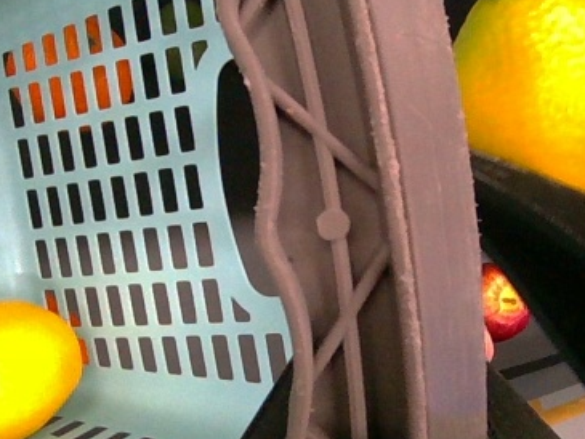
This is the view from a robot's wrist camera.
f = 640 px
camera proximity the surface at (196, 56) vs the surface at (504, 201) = the surface at (504, 201)
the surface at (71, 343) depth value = 12.5 inches
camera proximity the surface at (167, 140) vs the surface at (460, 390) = the surface at (460, 390)
